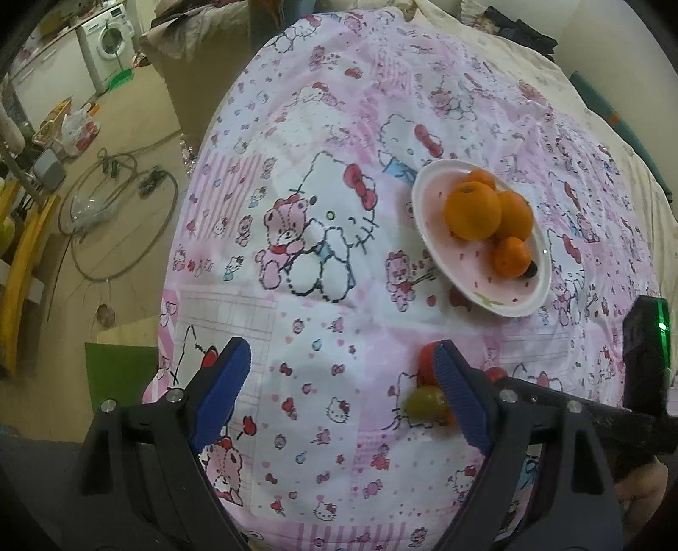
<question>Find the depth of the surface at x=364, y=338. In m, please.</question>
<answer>About 0.194 m</answer>
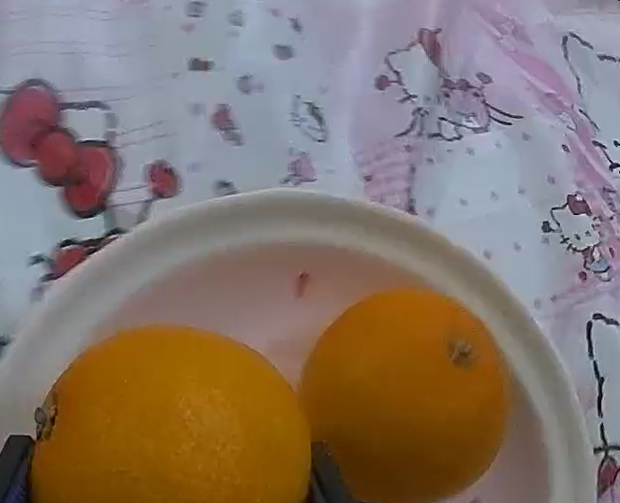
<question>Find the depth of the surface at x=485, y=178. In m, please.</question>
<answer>About 0.234 m</answer>
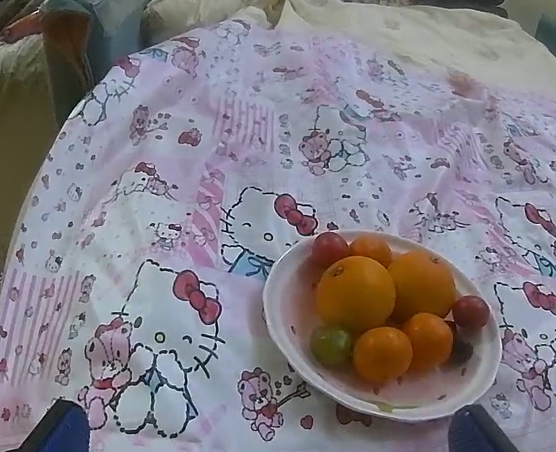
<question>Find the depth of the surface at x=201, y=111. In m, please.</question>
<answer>About 0.528 m</answer>
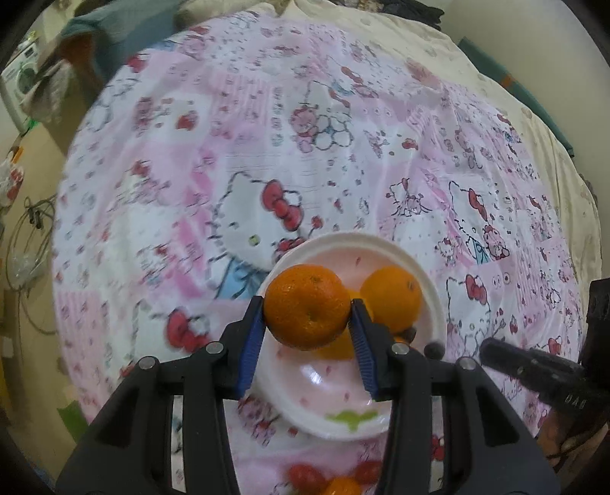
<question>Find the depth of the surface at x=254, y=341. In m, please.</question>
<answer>About 0.091 m</answer>
